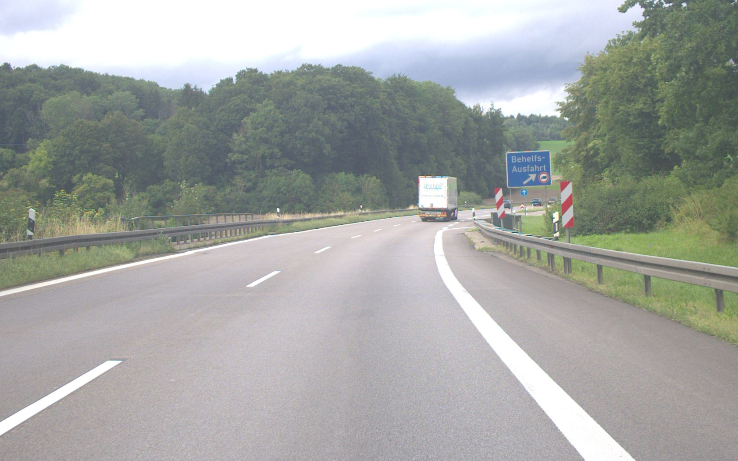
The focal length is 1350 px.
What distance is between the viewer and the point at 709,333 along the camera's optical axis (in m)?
16.0

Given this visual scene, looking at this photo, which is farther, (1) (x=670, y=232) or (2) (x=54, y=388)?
(1) (x=670, y=232)

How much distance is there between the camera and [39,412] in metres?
9.75

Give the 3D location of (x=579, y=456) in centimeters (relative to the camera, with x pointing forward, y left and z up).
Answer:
(834, -130, -139)

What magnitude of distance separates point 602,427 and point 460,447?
1388 mm

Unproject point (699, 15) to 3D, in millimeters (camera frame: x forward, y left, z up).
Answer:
(30016, -7339, 4742)

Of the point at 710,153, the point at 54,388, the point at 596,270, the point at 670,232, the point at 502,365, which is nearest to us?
the point at 54,388

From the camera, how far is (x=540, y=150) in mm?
75896

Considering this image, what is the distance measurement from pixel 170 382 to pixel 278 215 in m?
61.7

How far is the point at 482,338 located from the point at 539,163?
200ft

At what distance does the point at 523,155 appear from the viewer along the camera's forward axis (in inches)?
2993

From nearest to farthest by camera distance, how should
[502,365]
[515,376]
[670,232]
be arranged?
[515,376] → [502,365] → [670,232]

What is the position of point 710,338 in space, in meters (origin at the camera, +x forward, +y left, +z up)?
(15.61, -3.94, -1.24)

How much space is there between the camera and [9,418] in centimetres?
955

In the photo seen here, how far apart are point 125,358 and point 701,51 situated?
18.6m

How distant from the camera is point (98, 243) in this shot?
3262 cm

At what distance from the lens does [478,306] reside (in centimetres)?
2056

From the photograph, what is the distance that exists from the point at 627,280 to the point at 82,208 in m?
19.8

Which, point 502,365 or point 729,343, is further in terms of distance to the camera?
point 729,343

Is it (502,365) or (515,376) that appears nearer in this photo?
(515,376)

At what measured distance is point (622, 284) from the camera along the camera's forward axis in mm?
25065

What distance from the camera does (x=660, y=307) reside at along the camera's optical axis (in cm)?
1924

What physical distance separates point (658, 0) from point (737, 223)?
27.1ft
